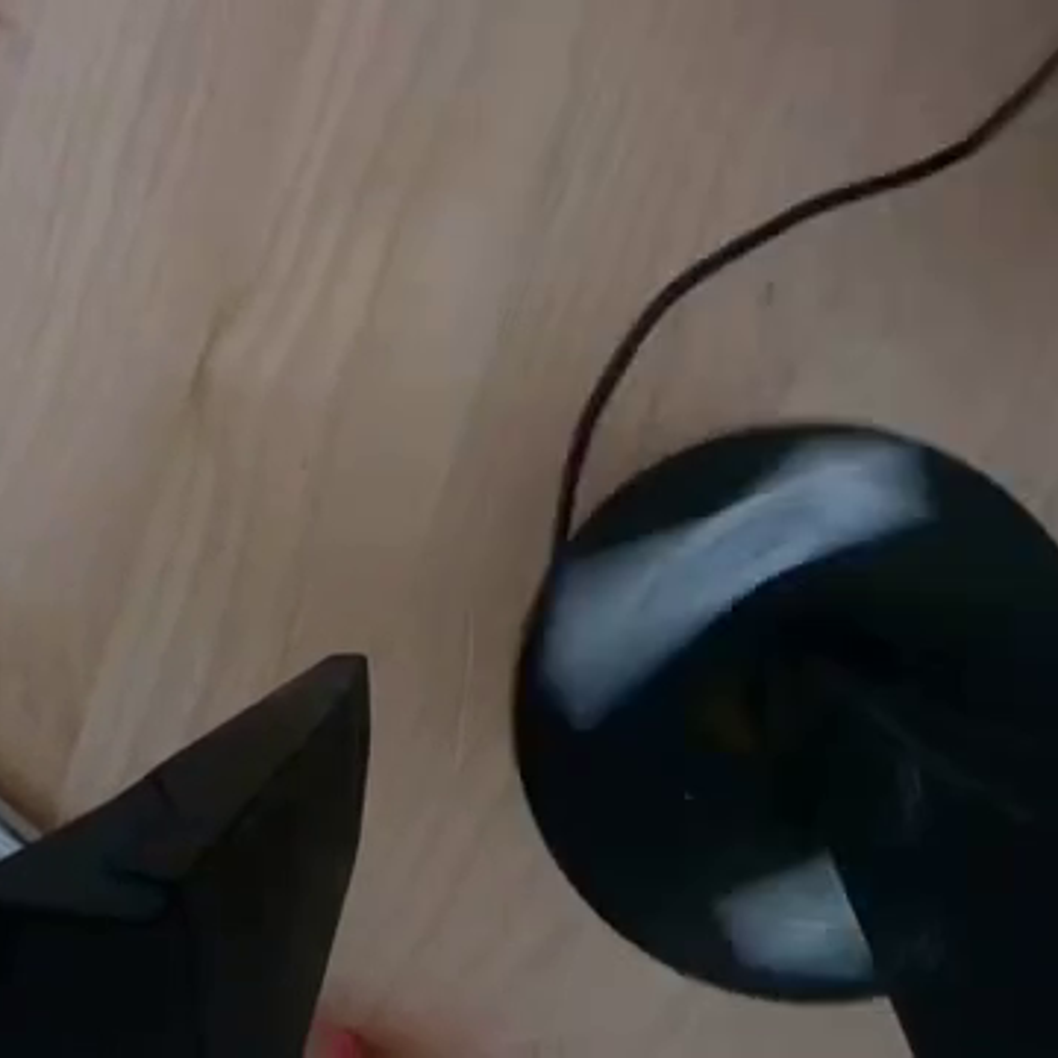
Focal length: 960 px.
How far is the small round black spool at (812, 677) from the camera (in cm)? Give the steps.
Physical span ≈ 7.5 cm
Opposite edges: (586, 896), (1003, 495)
Span in pixels = √((1003 - 586)² + (896 - 495)²) = 579 px
Distance from the camera = focal length × physical span / span in pixels = 960 × 7.5 / 579 = 12.4 cm
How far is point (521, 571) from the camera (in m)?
0.145
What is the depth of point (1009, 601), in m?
0.122
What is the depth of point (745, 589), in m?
0.122
